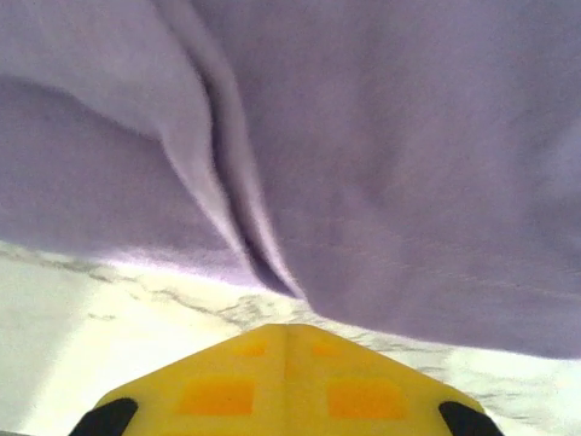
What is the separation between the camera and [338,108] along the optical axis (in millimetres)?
113

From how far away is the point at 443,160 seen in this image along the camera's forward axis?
0.120 metres

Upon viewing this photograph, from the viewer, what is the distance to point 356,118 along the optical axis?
114mm

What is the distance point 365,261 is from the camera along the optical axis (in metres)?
0.132

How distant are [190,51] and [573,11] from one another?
86 mm

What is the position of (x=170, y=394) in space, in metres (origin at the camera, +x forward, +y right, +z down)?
(0.068, -0.017, 0.025)

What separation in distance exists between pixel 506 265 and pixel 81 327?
0.125 metres

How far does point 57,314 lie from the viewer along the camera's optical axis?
13.8cm

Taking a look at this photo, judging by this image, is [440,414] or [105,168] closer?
[440,414]

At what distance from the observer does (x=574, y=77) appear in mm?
111

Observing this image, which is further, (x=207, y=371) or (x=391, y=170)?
(x=391, y=170)

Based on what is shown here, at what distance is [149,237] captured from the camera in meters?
0.127

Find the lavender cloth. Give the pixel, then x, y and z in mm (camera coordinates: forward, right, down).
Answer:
[382,98], at (112, 22, -28)

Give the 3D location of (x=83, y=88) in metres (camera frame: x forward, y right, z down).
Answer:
(0.108, -0.048, -0.030)

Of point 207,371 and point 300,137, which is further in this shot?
point 300,137

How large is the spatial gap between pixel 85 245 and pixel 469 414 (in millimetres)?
104

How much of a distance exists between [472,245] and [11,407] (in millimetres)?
154

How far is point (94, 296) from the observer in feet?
0.443
